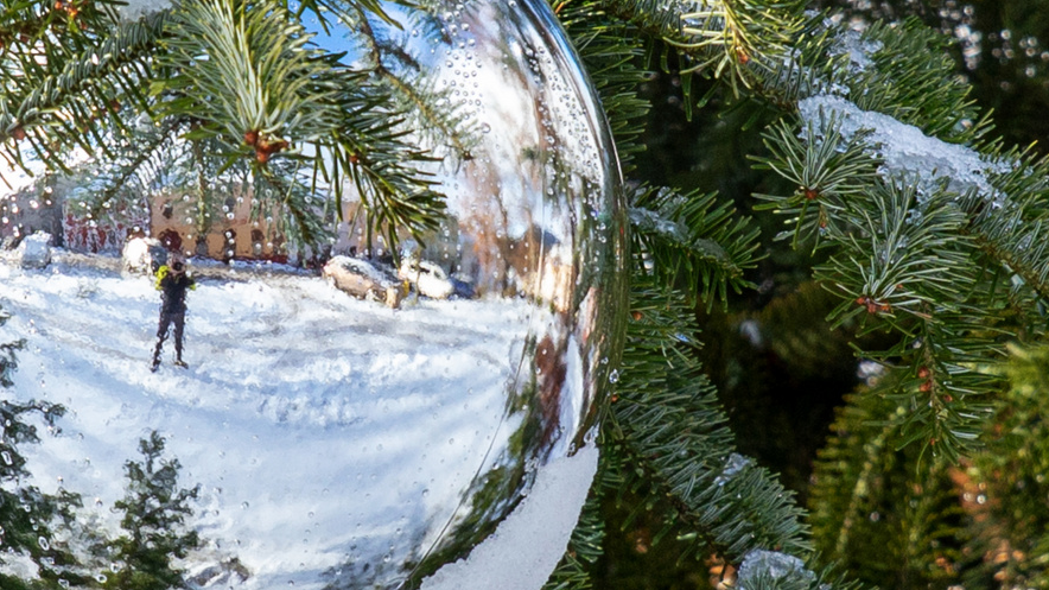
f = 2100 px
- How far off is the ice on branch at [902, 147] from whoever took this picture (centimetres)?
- Close to 53.3 cm.
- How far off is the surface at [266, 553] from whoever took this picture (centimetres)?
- Close to 42.8 cm.
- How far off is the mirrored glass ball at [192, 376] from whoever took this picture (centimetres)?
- Close to 41.1 cm.
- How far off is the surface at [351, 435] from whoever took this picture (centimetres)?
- Close to 41.8 cm.
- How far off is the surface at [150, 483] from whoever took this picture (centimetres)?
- Close to 41.9 cm.
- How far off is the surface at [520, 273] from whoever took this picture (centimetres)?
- Close to 43.3 cm.
